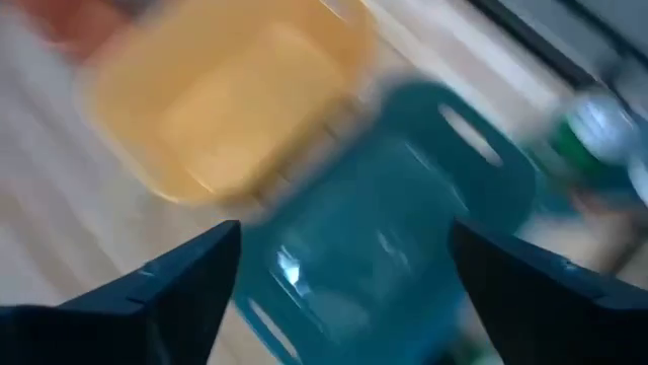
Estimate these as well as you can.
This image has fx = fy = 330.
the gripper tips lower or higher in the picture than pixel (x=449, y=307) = higher
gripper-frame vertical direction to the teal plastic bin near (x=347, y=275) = down
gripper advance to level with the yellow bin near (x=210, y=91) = 35 centimeters
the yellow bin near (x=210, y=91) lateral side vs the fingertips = left
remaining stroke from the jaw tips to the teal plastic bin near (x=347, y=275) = 22 centimeters
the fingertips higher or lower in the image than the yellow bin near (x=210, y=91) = lower
